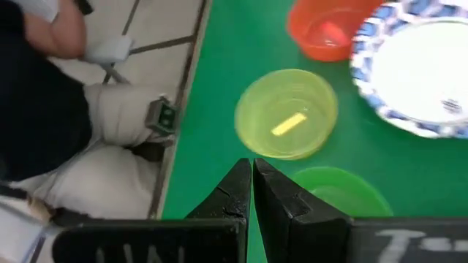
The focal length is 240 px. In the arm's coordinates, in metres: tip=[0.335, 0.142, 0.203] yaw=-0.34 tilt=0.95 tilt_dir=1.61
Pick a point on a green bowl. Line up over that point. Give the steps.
Green bowl: pixel (336, 191)
Where the gripper would land: (325, 225)
Gap right in the image ≈ 0.018 m
Gap up in the image ≈ 0.035 m
Image right, in the arm's axes = (cos(yaw), sin(yaw)) = (cos(-0.34), sin(-0.34)) = (0.943, -0.333)
Image up, in the arm's axes = (-sin(yaw), cos(yaw)) = (0.333, 0.943)
Move = gap right × image right + gap up × image up = 0.018 × (0.943, -0.333) + 0.035 × (0.333, 0.943) = (0.029, 0.027) m
New position = tip + move = (0.335, 0.142) + (0.029, 0.027) = (0.364, 0.169) m
Distance to move = √(0.029² + 0.027²) = 0.040 m
Lined up to begin with (within 0.02 m)? 0.040 ≥ 0.02, so no
